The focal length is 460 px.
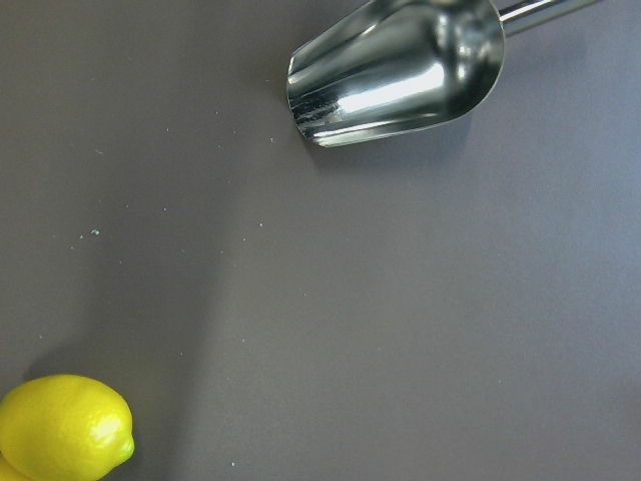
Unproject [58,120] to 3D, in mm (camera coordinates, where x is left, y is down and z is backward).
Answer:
(189, -85, -331)

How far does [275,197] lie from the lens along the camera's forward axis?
1.124ft

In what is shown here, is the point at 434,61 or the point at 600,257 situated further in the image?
the point at 600,257

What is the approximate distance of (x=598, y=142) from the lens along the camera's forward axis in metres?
0.354

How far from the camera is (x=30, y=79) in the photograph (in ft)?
1.079

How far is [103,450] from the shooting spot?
11.46 inches

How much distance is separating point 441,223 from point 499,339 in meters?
0.100

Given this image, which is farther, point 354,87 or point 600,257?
point 600,257

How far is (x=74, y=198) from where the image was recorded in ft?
1.096

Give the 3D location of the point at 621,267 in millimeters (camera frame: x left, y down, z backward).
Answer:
(-233, 22, -360)

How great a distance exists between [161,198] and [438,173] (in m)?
0.205

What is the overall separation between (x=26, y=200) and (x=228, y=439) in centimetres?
22.9

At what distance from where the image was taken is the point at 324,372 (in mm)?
350

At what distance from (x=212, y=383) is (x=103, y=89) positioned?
0.748 feet

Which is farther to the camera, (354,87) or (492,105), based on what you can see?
(492,105)

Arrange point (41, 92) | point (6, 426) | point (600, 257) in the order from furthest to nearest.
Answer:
1. point (600, 257)
2. point (41, 92)
3. point (6, 426)

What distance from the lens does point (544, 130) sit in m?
0.352

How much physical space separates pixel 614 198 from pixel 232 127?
296 millimetres

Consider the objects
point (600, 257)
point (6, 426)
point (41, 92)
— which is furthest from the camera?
point (600, 257)

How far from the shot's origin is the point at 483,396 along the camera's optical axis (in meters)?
0.358

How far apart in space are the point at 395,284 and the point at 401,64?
0.157 m

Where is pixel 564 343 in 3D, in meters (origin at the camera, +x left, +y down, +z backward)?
(-0.189, 0.081, -0.360)

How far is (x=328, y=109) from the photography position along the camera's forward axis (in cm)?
32.7
